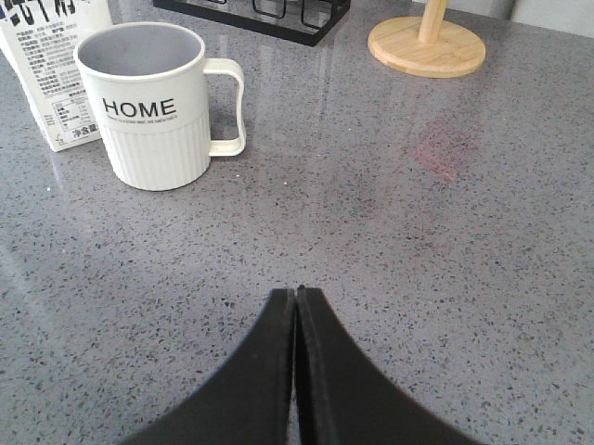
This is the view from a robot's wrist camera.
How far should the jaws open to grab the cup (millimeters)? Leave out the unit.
104
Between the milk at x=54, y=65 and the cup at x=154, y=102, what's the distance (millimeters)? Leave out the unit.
93
